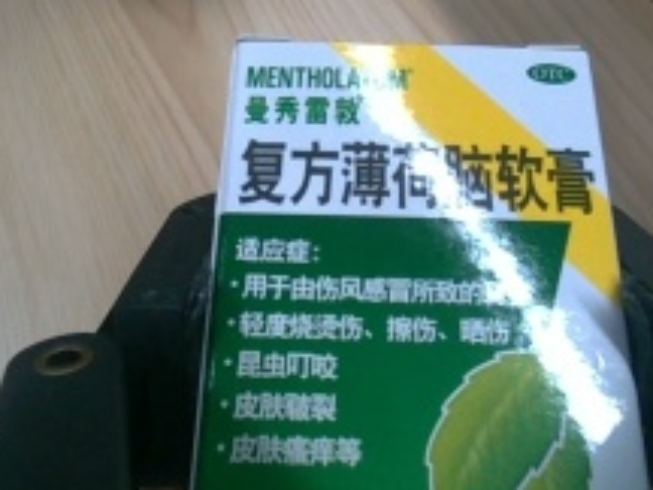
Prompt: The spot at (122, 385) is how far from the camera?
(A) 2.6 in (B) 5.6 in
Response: (A) 2.6 in

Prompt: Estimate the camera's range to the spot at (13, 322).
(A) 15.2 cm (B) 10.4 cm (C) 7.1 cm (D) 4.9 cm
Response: (A) 15.2 cm

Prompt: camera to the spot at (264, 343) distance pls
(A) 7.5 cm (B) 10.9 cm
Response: (A) 7.5 cm

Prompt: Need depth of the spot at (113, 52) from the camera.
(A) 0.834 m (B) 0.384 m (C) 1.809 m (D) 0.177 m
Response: (D) 0.177 m

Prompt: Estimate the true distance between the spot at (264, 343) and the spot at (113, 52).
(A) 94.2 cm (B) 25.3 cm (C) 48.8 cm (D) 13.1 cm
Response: (D) 13.1 cm

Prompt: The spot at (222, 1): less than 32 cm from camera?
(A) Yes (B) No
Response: (A) Yes

